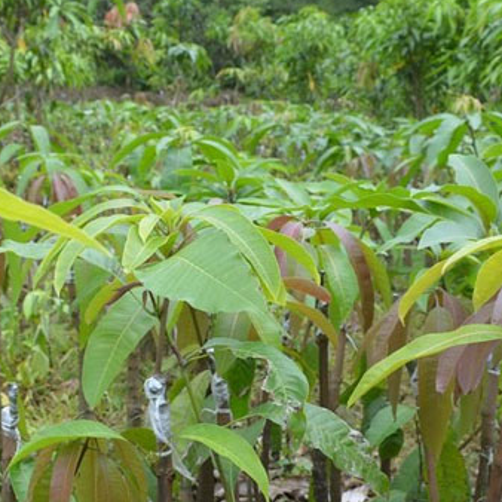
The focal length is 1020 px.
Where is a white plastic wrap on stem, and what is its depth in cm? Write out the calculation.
Location: (158, 412)
Edge pixels: (152, 376), (165, 455)
Size in pixels = sqrt((165 - 152)^2 + (455 - 376)^2) = 80 px
Actual size: about 6.2 cm
Depth = focal length * actual size / size in pixels = 1020 * 6.2 / 80 = 79.0 cm
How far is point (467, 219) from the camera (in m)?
0.93
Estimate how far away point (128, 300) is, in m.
0.84
